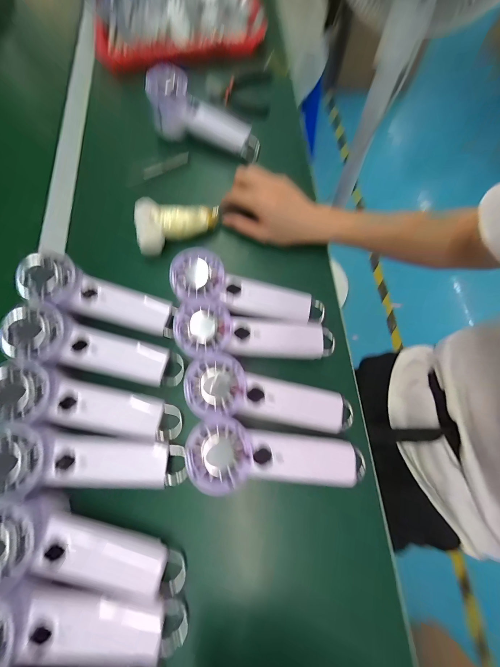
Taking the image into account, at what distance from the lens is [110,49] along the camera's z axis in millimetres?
483

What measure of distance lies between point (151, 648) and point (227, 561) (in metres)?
0.10

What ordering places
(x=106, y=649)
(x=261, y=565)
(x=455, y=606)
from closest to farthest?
1. (x=106, y=649)
2. (x=261, y=565)
3. (x=455, y=606)

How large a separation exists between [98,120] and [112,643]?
2.540ft

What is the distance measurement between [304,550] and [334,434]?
18.0 centimetres

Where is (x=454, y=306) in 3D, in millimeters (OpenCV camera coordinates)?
(847, -114, 1034)

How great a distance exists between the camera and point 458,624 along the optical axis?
69.3 centimetres

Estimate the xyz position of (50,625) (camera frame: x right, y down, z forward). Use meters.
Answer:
(-0.176, 0.258, 0.220)

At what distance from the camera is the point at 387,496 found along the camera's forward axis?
1.215ft

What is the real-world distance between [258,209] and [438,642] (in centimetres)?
109.1

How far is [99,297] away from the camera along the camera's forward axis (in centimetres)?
30.6

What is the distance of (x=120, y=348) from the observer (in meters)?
0.30

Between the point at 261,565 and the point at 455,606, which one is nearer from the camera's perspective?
the point at 261,565

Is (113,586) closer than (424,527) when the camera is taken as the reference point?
Yes

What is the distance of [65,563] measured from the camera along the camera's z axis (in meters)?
0.23

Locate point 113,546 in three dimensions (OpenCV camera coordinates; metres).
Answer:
(-0.133, 0.207, 0.242)

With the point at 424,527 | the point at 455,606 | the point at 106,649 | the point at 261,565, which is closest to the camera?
the point at 106,649

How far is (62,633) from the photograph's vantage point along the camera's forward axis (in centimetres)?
21.9

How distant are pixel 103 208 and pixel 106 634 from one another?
2.494 ft

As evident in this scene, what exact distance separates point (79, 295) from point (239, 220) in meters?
0.23

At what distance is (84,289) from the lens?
308mm

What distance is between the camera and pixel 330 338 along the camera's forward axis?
1.046ft

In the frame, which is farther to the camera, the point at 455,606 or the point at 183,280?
the point at 455,606
